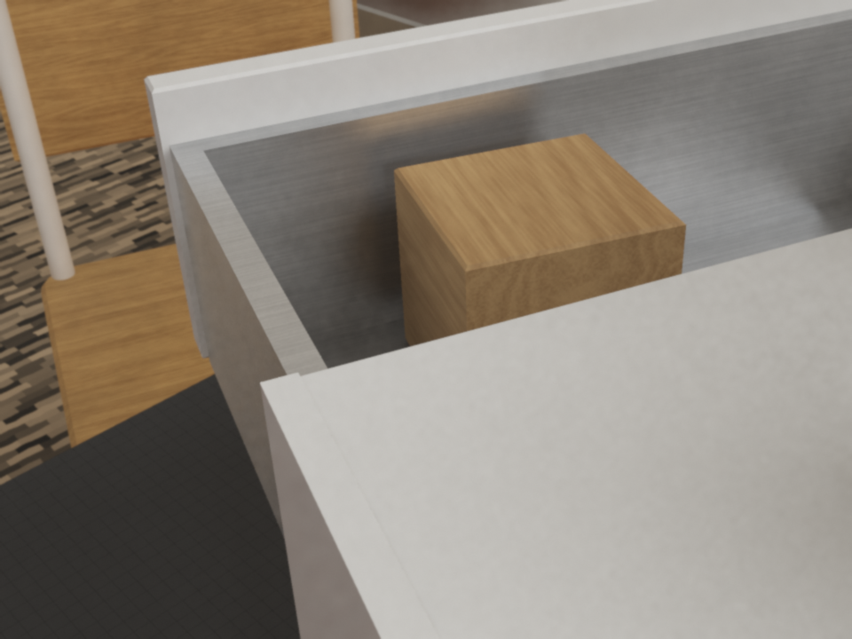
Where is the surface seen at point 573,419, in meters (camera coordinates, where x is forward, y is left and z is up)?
(0.168, -0.022, -0.015)

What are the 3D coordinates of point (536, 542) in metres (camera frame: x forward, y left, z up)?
(0.147, -0.014, -0.029)

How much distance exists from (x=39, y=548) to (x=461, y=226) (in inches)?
15.21

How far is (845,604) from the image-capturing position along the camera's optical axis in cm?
13.6

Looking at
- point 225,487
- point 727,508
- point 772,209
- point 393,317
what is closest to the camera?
point 727,508

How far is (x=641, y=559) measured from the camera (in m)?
0.14

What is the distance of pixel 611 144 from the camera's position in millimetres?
365

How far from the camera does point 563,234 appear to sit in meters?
0.29

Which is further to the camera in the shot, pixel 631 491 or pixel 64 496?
pixel 64 496

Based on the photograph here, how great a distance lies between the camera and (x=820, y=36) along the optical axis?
0.38 metres

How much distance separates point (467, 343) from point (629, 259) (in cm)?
11.6

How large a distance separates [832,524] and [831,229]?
27.9 centimetres

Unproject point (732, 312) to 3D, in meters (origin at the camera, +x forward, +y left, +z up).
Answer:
(0.189, -0.052, 0.001)

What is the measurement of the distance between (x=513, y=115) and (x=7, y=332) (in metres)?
1.95

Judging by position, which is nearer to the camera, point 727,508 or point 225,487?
point 727,508

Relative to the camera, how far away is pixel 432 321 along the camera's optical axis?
0.32 meters

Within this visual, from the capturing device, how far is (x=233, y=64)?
0.32 m

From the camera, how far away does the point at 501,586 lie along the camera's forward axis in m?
0.14

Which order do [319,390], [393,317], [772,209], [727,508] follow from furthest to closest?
1. [772,209]
2. [393,317]
3. [319,390]
4. [727,508]

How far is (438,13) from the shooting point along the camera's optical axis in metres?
1.38

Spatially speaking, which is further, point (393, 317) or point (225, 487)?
point (225, 487)

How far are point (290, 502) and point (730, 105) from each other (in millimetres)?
253
